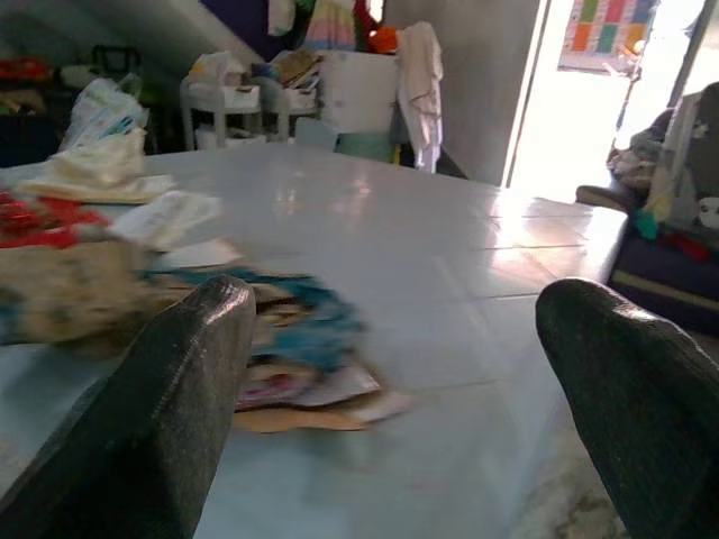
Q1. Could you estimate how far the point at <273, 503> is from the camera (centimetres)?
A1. It's roughly 20.2 centimetres from the lens.

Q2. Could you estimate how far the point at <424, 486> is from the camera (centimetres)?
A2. It's roughly 21.8 centimetres from the lens.

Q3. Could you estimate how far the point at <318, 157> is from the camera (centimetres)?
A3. It's roughly 96.0 centimetres from the lens.

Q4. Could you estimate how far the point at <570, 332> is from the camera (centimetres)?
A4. It's roughly 9.1 centimetres from the lens.

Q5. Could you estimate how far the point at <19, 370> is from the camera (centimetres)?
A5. It's roughly 26.4 centimetres from the lens.

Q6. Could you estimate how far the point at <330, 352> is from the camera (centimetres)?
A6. It's roughly 26.5 centimetres from the lens.

